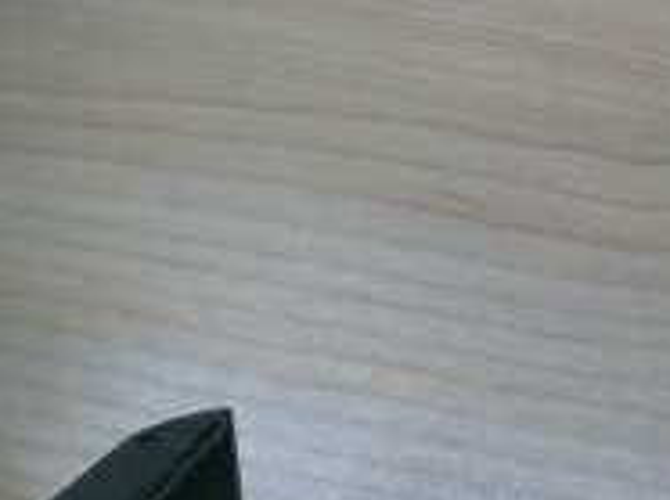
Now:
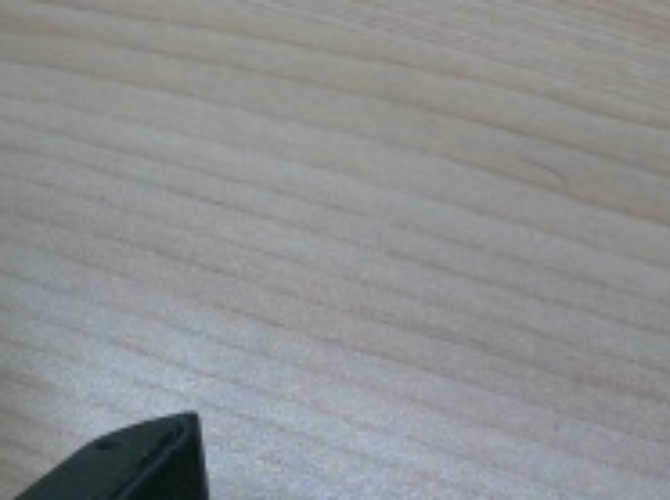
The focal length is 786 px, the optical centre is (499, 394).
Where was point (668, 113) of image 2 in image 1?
[566, 134]
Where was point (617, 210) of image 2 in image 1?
[526, 230]
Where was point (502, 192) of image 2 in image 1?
[421, 225]
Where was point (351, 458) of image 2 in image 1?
[305, 481]
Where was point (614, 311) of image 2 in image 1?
[527, 324]
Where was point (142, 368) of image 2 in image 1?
[115, 420]
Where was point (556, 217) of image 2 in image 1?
[471, 243]
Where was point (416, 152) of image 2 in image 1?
[341, 196]
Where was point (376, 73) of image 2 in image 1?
[300, 125]
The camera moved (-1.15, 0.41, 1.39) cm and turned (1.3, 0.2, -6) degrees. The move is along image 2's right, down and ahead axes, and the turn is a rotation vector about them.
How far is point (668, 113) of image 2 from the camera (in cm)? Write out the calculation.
Same point in image 1: (566, 134)
Lens distortion: small
Without the rotation = (566, 134) rotated by (-1.3, -0.2, 6) degrees = (588, 162)
Shift in x = 588 - 668 = -80 px
Pixels from centre = 588 - 499 = 89 px
Depth = (focal length × move right - pixels from centre × move ahead) / shift = (786 × (-1.15) - 89 × 1.39) / (-80) = (-903.9 - 123.71) / (-80) = -1027.61 / (-80) = 12.8 cm
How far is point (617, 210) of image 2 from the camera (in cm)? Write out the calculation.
Same point in image 1: (526, 230)
Lens distortion: small
Without the rotation = (526, 230) rotated by (-1.3, -0.2, 6) degrees = (539, 252)
Shift in x = 539 - 617 = -78 px
Pixels from centre = 539 - 499 = 40 px
Depth = (focal length × move right - pixels from centre × move ahead) / shift = (786 × (-1.15) - 40 × 1.39) / (-78) = (-903.9 - 55.6) / (-78) = -959.5 / (-78) = 12.3 cm
